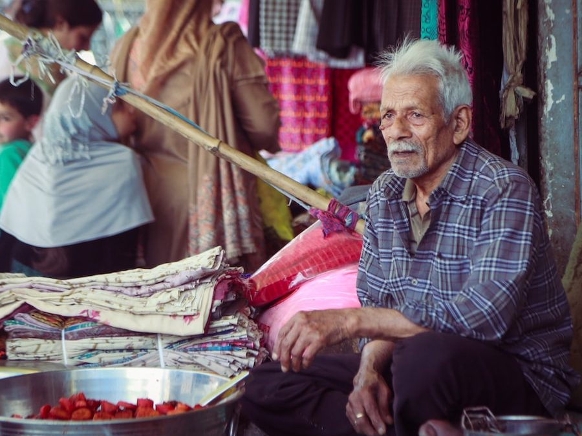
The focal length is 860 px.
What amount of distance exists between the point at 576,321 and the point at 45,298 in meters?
1.87

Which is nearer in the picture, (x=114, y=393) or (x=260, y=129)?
(x=114, y=393)

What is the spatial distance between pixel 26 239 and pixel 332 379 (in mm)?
2608

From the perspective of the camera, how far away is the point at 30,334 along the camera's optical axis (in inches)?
121

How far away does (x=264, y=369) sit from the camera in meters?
2.70

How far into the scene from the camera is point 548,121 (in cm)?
322

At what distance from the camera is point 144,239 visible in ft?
16.4

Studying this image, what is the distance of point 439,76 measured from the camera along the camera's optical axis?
250 cm

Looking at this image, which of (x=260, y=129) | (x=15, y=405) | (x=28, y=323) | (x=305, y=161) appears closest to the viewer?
(x=15, y=405)

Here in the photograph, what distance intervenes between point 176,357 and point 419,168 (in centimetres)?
110

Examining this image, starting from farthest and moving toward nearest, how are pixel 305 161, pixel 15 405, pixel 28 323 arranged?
pixel 305 161 > pixel 28 323 > pixel 15 405

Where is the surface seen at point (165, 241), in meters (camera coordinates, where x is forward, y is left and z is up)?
(4.96, 0.72, -0.13)

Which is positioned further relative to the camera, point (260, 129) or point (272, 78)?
point (272, 78)

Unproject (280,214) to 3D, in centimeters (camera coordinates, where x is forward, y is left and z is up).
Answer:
(507, 6, 2)

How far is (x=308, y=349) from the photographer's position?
2.14 m

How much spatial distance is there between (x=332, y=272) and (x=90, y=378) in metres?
1.14

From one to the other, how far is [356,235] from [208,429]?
4.75 ft

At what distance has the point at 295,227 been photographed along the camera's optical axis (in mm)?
5195

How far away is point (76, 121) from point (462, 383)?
122 inches

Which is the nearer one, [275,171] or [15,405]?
[15,405]

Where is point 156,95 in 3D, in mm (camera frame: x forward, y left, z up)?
(4878, 759, 691)

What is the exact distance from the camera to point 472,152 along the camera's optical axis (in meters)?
2.50

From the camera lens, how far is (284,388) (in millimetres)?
2608
